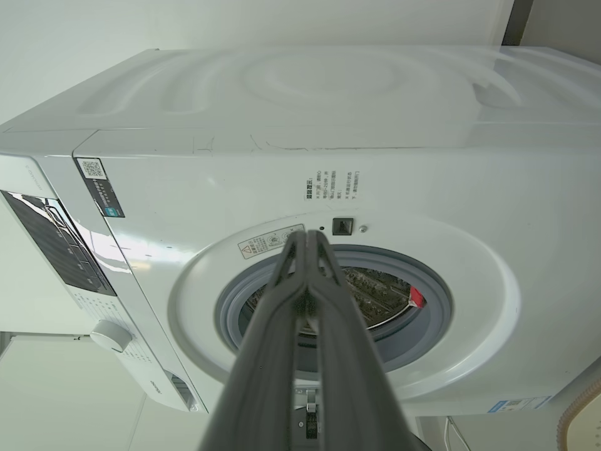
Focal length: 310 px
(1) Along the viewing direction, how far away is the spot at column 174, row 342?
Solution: The spot at column 174, row 342 sits about 45.7 cm away.
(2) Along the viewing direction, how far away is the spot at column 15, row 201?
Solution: The spot at column 15, row 201 sits about 30.8 cm away.
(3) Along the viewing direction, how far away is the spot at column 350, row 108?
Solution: The spot at column 350, row 108 sits about 33.1 cm away.
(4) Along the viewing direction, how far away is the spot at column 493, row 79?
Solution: The spot at column 493, row 79 sits about 42.1 cm away.
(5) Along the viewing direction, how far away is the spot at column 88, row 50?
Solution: The spot at column 88, row 50 sits about 67.9 cm away.
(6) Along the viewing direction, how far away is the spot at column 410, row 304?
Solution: The spot at column 410, row 304 sits about 54.6 cm away.
